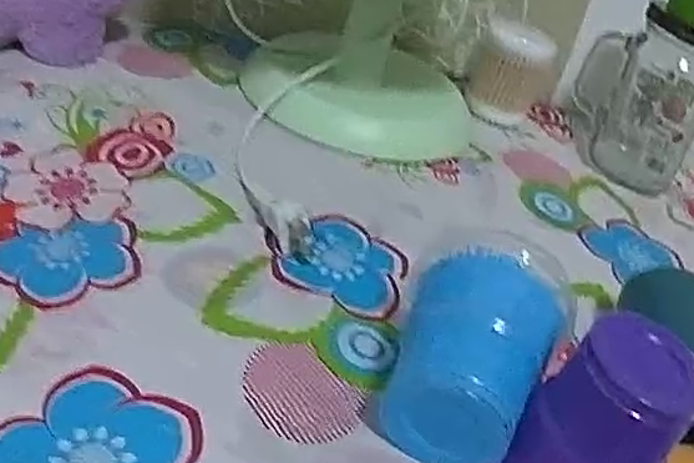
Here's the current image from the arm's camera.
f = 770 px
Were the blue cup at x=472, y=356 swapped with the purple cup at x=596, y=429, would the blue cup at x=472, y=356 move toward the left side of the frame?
no
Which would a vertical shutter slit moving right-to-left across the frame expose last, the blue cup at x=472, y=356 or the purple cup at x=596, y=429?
the blue cup
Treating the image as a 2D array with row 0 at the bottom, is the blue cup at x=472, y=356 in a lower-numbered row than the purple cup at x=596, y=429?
no
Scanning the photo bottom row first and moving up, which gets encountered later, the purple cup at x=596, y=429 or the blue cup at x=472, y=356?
the blue cup
